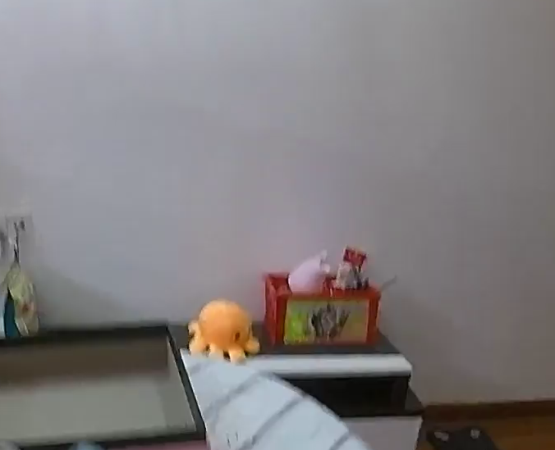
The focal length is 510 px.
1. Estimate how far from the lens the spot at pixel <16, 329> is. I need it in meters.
It's roughly 1.282 meters from the lens.
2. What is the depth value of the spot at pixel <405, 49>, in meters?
1.579 meters from the camera.
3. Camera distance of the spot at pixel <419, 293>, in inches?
I'd say 66.9 inches.
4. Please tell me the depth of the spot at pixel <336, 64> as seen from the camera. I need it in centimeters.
I'd say 155.0 centimeters.
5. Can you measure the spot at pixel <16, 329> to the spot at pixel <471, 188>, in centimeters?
The distance is about 153.5 centimeters.
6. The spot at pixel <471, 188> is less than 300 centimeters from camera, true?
yes
